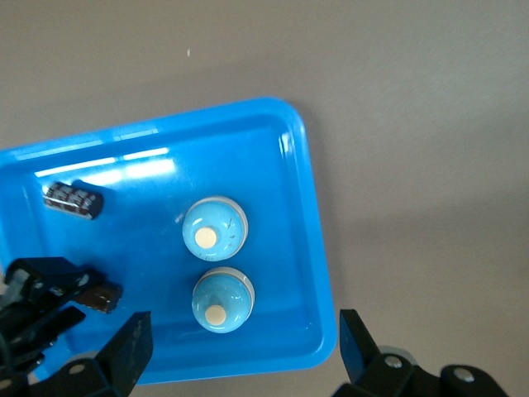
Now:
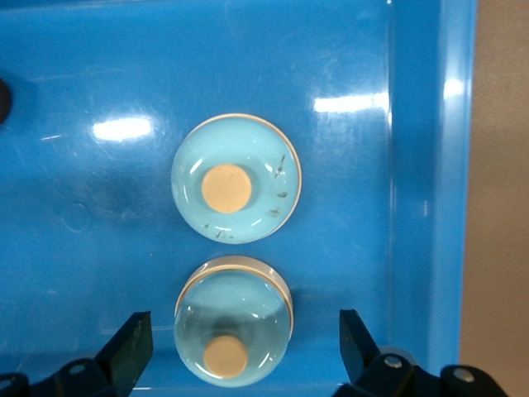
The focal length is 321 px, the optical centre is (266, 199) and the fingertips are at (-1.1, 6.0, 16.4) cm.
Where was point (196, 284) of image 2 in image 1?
[201, 282]
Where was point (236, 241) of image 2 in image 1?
[215, 259]
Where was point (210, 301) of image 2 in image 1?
[206, 289]
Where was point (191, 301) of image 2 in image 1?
[198, 290]
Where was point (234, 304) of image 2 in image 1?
[218, 289]
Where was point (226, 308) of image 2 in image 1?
[213, 292]
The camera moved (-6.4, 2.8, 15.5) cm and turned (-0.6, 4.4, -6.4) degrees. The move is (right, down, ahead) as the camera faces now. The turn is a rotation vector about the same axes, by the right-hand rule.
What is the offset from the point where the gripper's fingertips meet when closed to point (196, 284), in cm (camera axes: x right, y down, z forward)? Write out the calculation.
In image 1: (201, 282)
Lens distortion: small
Corrected for the turn = (201, 282) rotated by (0.6, -4.4, 6.4) degrees = (166, 271)
Disparity in x = 166 − 196 = -30 px
Pixels from centre = 166 − 266 = -100 px
Depth = (focal length × move right − pixels from centre × move ahead) / disparity = (321 × (-6.4) − (-100) × 15.5) / (-30) = (-2054.4 − (-1550)) / (-30) = -504.4 / (-30) = 16.8 cm
Right of the camera = (x − centre x) × depth / focal length = (196 − 266) × 16.8 / 321 = -3.7 cm
Down from the camera = (y − centre y) × depth / focal length = (284 − 199) × 16.8 / 321 = 4.4 cm
Offset = (right, down, depth) − fingertips = (-3.7, 4.4, 16.8) − (-1.1, 6.0, 16.4) = (-2.6, -1.6, 0.4) cm
Between the fingers? maybe
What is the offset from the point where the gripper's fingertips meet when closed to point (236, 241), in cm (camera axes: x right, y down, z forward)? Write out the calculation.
In image 1: (215, 259)
Lens distortion: small
Corrected for the turn = (215, 259) rotated by (0.6, -4.4, 6.4) degrees = (183, 249)
Disparity in x = 183 − 236 = -53 px
Pixels from centre = 183 − 266 = -83 px
Depth = (focal length × move right − pixels from centre × move ahead) / disparity = (321 × (-6.4) − (-83) × 15.5) / (-53) = (-2054.4 − (-1286.5)) / (-53) = -767.9 / (-53) = 14.5 cm
Right of the camera = (x − centre x) × depth / focal length = (236 − 266) × 14.5 / 321 = -1.4 cm
Down from the camera = (y − centre y) × depth / focal length = (241 − 199) × 14.5 / 321 = 1.9 cm
Offset = (right, down, depth) − fingertips = (-1.4, 1.9, 14.5) − (-1.1, 6.0, 16.4) = (-0.3, -4.1, -1.9) cm
Between the fingers? no
